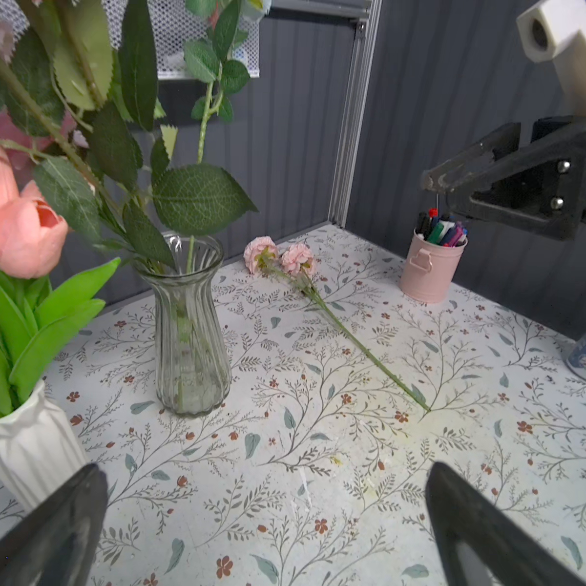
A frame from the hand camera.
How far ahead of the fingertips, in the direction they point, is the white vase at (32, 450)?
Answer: Approximately 11.0 cm.
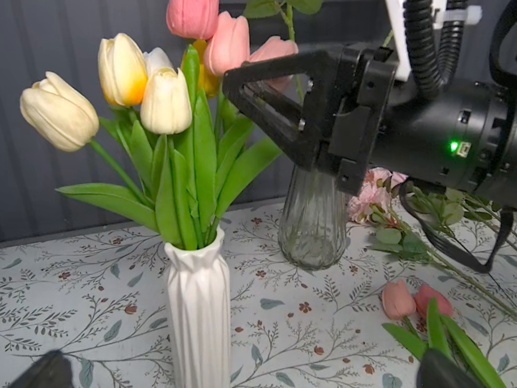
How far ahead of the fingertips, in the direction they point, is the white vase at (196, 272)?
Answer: Approximately 16.1 cm.
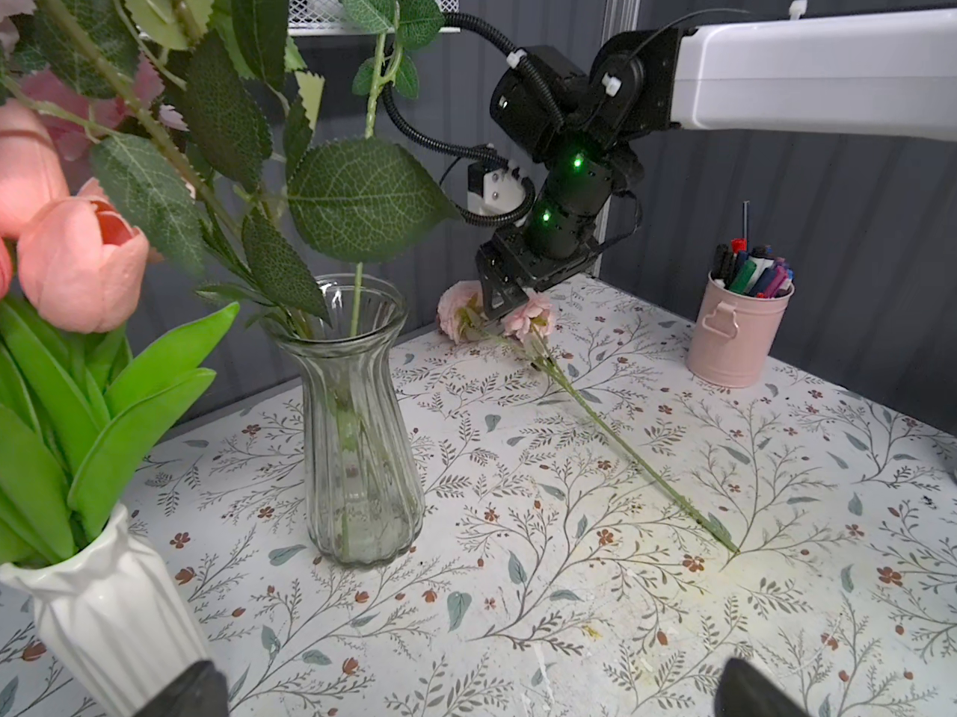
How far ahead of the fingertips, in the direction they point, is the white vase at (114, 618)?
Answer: Approximately 10.9 cm.
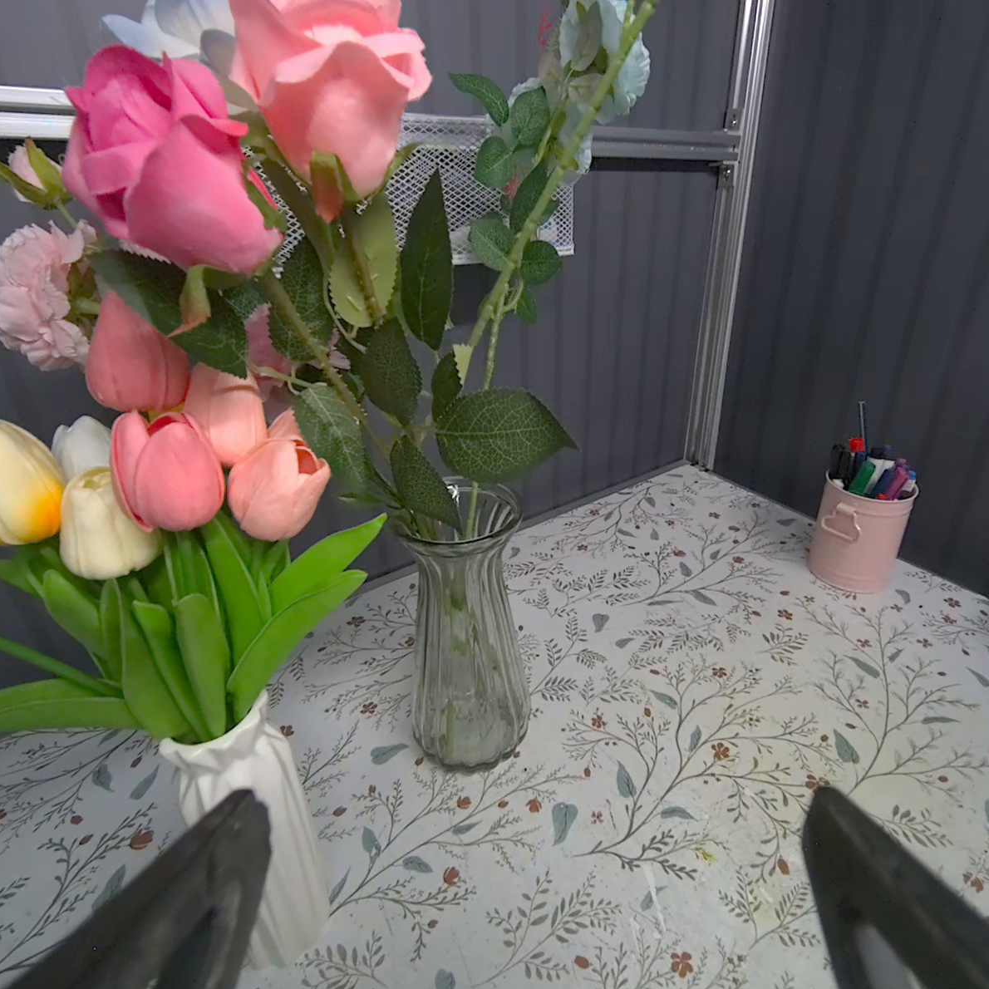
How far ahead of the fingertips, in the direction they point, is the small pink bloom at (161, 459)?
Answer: Approximately 12.6 cm.
